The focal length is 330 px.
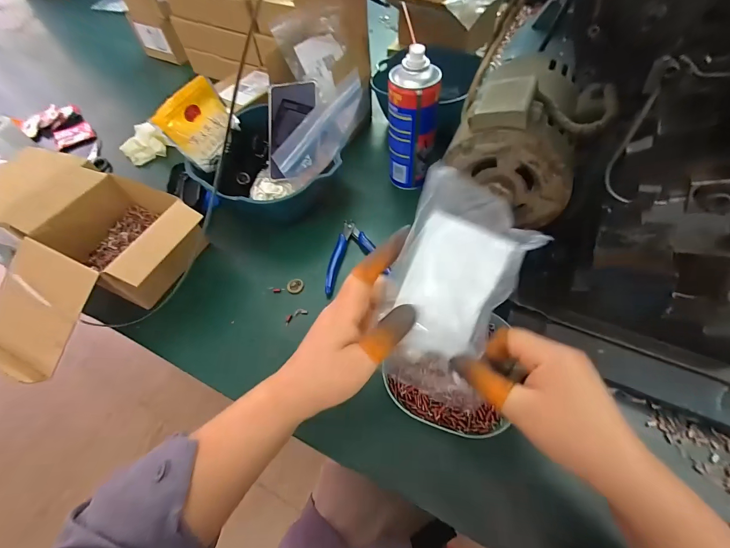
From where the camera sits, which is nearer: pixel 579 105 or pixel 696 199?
pixel 696 199

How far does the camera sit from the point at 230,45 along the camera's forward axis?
2.149ft

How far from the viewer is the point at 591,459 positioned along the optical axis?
195 mm

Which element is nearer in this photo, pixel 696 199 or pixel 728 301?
pixel 696 199

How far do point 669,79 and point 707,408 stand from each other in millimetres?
296

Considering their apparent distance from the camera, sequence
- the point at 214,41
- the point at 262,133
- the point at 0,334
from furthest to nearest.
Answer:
the point at 214,41
the point at 262,133
the point at 0,334

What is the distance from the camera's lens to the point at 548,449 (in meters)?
0.21

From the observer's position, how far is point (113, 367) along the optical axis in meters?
1.14

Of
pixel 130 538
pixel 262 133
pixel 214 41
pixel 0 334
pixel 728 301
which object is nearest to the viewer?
pixel 130 538

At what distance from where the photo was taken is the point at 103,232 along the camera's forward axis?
455 millimetres

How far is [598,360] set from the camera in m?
0.33

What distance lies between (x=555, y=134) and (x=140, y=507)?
0.45 m

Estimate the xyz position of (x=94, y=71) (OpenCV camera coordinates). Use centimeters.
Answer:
(-102.6, -76.8, 123.7)

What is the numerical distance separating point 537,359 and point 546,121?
0.700 feet

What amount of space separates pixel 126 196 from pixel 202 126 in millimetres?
147

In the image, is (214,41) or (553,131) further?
(214,41)

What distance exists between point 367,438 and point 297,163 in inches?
12.59

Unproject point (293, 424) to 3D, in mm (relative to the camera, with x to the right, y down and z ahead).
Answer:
(-55, 118, 254)

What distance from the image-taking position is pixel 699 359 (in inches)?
12.28

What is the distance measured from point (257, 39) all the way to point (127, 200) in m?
0.39

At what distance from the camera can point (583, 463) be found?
19.7cm

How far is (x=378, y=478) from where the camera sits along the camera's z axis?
0.30 meters

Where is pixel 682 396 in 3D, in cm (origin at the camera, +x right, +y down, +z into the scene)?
(29.5, 11.4, 30.1)
